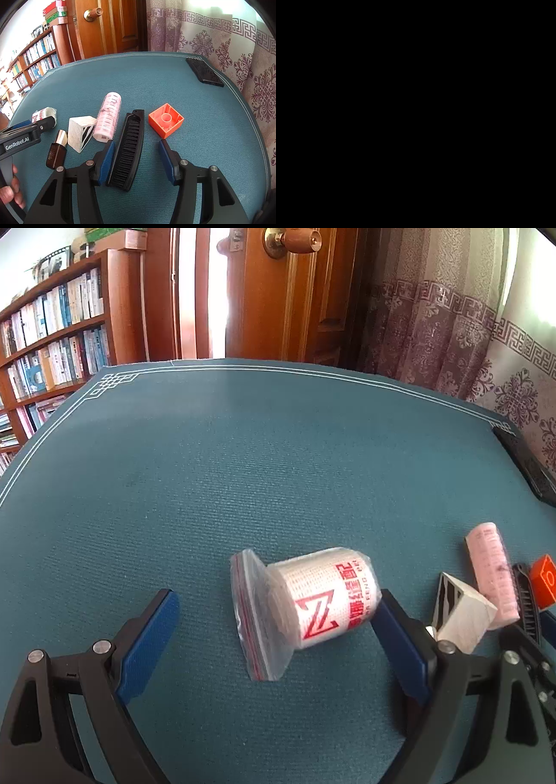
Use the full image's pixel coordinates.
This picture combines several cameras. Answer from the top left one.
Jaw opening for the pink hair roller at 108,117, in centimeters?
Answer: Probably around 2.7 centimeters.
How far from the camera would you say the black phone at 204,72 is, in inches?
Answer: 9.1 inches, roughly.
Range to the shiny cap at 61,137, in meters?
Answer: Around 0.118 meters.
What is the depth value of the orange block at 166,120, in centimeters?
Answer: Its depth is about 12.6 centimeters.
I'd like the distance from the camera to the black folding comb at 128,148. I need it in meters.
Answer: Looks like 0.110 meters.
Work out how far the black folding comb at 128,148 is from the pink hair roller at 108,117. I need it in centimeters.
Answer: The distance is about 4.5 centimeters.
